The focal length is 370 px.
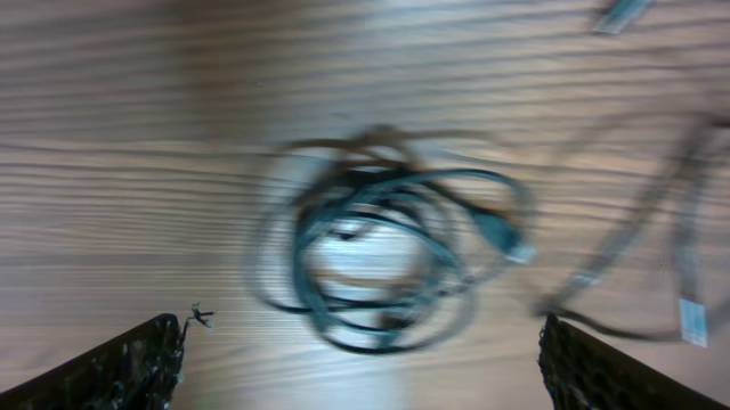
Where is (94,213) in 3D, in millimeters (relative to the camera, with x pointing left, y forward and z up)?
(149, 201, -4)

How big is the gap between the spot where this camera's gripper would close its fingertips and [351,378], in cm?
24.0

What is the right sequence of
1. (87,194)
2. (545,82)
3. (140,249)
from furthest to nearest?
(140,249) → (87,194) → (545,82)

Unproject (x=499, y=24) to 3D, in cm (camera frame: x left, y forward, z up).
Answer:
(-5.7, 15.8, 7.8)

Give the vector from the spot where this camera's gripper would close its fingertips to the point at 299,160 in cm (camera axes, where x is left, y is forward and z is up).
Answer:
(3.3, 9.4, 5.7)

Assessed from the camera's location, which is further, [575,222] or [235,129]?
[575,222]

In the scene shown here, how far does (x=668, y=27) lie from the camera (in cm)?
16.2

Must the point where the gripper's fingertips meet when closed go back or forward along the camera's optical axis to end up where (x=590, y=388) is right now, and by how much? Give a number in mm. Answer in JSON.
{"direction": "back", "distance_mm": 19}

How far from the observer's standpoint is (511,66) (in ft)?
0.552

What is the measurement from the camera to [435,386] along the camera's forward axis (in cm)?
32.2

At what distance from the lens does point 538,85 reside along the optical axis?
17.4 cm

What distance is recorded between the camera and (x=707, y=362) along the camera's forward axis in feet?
1.066

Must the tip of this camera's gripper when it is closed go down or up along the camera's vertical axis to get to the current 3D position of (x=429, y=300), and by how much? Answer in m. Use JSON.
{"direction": "down", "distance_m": 0.032}

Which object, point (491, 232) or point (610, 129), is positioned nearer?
point (610, 129)

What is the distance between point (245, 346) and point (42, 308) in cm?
13.3

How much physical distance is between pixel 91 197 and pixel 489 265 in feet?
0.770

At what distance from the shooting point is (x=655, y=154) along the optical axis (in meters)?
0.199

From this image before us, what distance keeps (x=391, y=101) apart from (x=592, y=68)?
0.310 feet

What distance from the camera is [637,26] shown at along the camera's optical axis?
0.161 metres

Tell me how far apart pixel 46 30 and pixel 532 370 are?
38.4 cm

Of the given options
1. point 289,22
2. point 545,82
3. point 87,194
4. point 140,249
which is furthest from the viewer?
point 140,249

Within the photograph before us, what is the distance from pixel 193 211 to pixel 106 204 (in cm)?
4.5

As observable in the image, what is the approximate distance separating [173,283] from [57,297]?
77 mm

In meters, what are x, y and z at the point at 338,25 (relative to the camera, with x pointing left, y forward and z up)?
(0.012, 0.155, 0.076)

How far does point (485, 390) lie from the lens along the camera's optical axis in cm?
33.0

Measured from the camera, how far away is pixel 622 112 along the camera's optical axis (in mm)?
184

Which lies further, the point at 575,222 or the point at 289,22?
the point at 575,222
